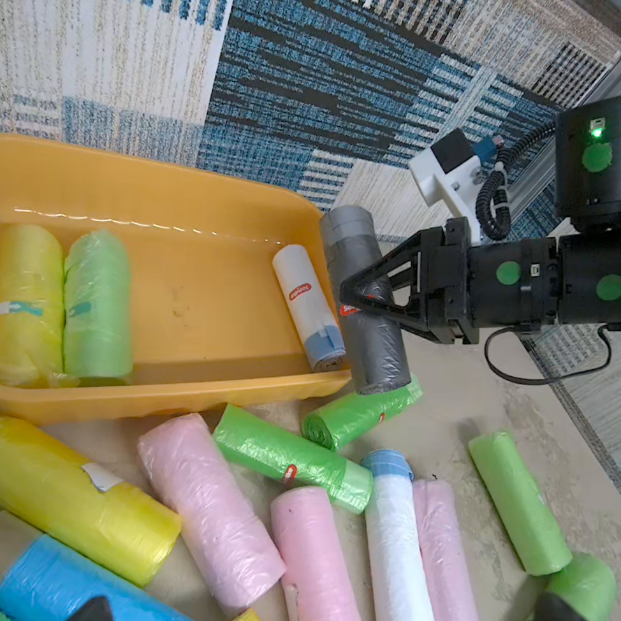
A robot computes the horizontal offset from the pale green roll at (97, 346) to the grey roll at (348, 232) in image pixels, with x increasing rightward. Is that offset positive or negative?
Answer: Positive
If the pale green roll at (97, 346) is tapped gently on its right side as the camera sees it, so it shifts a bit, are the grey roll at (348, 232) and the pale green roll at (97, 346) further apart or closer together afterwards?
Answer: Further apart
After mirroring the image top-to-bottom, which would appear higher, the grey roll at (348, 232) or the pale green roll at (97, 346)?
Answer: The pale green roll
